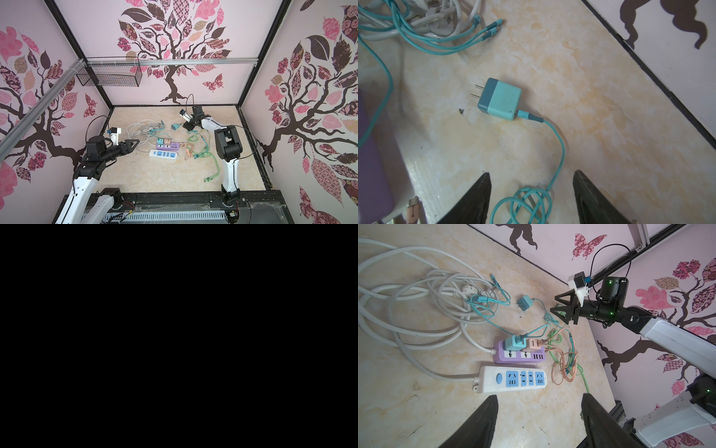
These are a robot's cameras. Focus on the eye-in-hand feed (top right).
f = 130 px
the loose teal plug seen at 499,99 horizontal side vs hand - left
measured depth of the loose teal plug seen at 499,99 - 15.4cm
